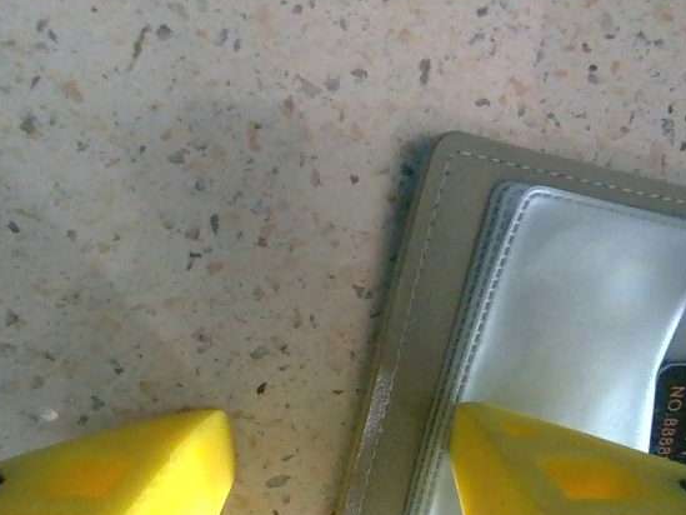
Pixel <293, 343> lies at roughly 0.091 m from the camera.
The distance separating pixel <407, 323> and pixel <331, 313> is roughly 0.014 m.
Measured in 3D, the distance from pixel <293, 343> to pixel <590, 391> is 0.061 m.
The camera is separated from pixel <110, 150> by 0.077 m.
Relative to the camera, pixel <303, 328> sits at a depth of 0.091 m.
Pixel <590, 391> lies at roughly 0.099 m from the camera.
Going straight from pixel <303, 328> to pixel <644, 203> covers 0.069 m.
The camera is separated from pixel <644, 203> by 0.094 m.
